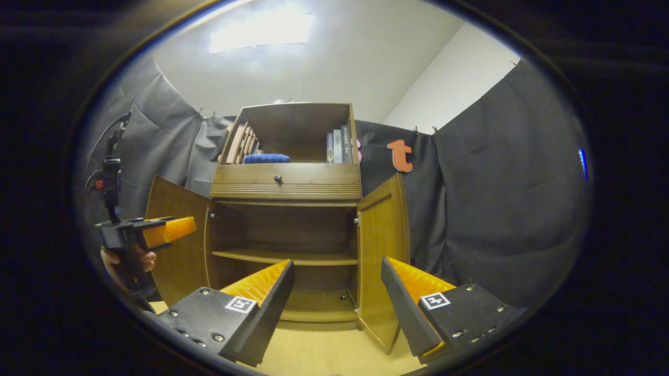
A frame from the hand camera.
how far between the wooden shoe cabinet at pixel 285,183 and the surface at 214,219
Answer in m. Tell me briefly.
Estimated: 0.33 m.
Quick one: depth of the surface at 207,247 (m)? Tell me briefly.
I'd say 0.44 m.
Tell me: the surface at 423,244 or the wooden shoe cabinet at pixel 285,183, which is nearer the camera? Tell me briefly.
The wooden shoe cabinet at pixel 285,183 is closer.
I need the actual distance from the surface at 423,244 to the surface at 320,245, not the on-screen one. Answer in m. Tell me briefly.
That's roughly 0.71 m.
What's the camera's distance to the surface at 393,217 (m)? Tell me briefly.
Depth: 0.31 m.
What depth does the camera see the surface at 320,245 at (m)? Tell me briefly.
That's 0.89 m.
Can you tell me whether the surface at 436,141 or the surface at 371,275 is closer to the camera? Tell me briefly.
The surface at 371,275, I think.
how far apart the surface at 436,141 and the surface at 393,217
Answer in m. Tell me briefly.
It's about 1.36 m.
